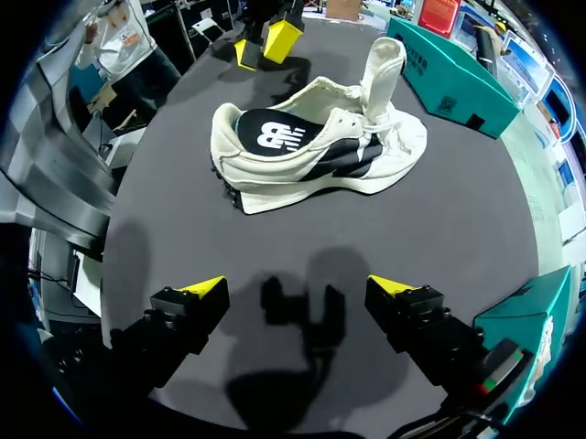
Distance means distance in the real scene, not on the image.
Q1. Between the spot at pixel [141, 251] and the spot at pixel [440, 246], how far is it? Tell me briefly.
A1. Just about 428 millimetres.

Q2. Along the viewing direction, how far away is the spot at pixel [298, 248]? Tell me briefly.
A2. Looks like 218 millimetres.

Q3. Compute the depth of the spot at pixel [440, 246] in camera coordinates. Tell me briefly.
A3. Depth: 209 millimetres.

